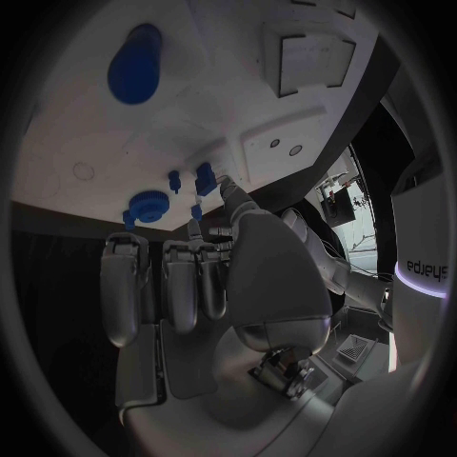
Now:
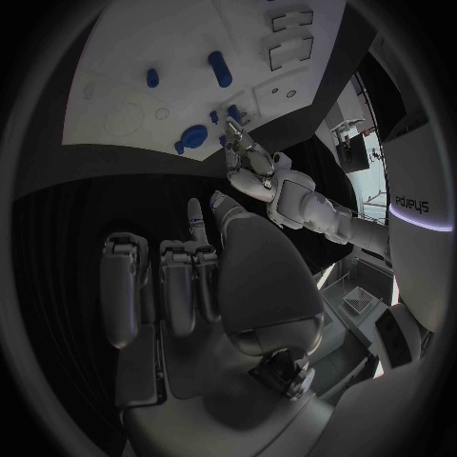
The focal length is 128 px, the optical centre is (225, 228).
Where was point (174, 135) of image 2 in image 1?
[117, 202]
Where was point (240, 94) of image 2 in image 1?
[219, 145]
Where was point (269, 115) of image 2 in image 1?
[262, 180]
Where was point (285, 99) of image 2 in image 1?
[286, 158]
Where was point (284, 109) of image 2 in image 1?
[281, 171]
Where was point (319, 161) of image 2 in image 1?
[305, 220]
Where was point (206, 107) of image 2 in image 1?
[157, 163]
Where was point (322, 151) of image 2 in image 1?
[307, 210]
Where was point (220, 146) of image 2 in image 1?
[194, 216]
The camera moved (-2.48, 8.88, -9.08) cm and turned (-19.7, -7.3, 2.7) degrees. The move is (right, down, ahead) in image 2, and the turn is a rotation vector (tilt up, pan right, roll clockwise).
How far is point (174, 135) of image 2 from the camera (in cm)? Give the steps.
Match in image 1: (117, 202)
Lens distortion: too large to triangulate
Depth ~ 23.0 cm
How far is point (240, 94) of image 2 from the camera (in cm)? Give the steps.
Match in image 1: (219, 145)
Lens distortion: too large to triangulate
Depth ~ 18.2 cm
